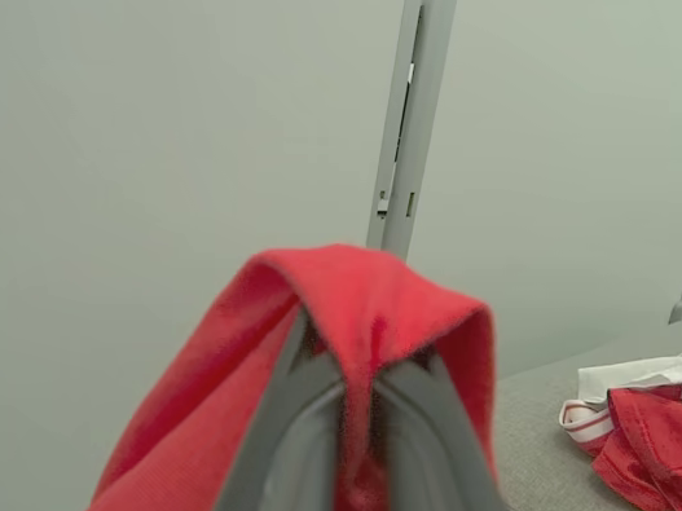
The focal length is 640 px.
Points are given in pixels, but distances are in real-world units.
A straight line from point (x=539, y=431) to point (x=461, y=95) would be 18.4 inches long.
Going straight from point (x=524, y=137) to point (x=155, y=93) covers 23.1 inches.
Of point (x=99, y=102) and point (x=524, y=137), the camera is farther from point (x=524, y=137).
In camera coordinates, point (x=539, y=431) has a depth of 22.7 inches.
